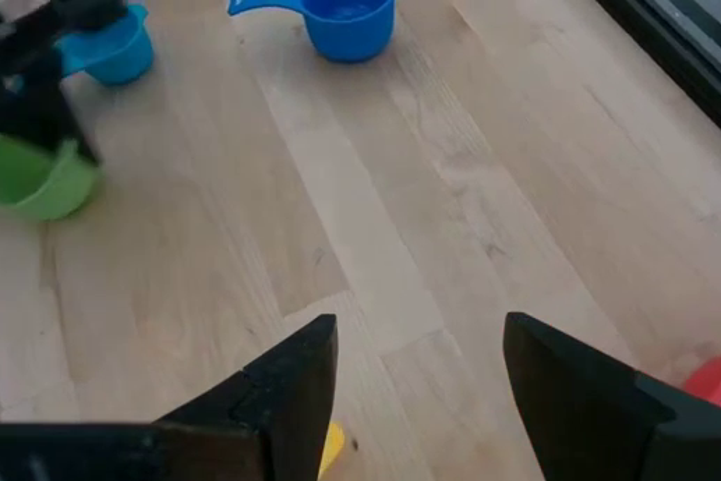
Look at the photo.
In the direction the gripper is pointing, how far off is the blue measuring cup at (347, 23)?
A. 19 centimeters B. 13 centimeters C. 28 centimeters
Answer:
C
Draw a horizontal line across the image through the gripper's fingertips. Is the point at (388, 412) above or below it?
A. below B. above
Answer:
A
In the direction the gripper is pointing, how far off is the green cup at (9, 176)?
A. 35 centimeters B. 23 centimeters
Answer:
B
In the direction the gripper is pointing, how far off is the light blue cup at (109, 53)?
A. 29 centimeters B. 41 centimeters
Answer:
A
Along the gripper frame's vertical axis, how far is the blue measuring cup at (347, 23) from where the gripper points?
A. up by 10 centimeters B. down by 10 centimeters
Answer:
A
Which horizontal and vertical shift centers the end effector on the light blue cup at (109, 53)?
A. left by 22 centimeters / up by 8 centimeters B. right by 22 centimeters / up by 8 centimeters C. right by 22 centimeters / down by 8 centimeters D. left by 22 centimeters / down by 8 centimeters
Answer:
A
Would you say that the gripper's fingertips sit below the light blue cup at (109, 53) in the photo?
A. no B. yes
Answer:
B
